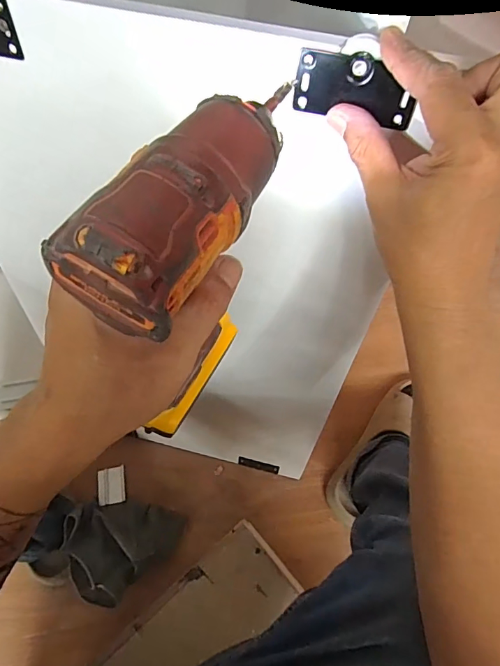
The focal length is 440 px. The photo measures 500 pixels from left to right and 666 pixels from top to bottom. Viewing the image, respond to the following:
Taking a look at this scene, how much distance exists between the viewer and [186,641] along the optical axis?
49.3 cm

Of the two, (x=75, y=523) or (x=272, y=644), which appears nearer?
(x=272, y=644)

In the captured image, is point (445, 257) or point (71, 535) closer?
point (445, 257)

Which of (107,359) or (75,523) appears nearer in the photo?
(107,359)

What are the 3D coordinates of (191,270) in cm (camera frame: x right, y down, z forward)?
(-2.3, -2.4, 17.0)

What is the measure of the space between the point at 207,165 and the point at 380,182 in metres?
0.133

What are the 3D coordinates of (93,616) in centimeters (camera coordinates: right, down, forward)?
(-26.4, 47.8, 73.3)

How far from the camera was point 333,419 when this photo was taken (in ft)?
2.678

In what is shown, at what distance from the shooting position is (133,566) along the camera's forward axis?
684 mm

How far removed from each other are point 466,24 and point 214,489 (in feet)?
5.109

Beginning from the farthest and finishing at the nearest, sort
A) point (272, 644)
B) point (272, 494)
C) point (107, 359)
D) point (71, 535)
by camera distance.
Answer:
point (272, 494), point (71, 535), point (272, 644), point (107, 359)

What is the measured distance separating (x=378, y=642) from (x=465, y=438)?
0.171 meters

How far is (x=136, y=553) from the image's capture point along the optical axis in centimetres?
69.9

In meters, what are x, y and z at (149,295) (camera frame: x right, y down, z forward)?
(-0.036, -0.013, 0.155)

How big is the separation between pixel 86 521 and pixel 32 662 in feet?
0.738

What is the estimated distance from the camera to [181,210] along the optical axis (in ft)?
0.528

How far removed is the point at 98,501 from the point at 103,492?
1.7 centimetres

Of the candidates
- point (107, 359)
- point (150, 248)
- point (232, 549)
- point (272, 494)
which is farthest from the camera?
point (272, 494)

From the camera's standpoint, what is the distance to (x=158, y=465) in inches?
31.96

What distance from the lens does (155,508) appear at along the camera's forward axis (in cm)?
76.0

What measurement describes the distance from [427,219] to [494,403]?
0.373ft

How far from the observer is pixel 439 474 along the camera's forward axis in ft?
0.839

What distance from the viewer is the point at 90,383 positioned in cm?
21.0
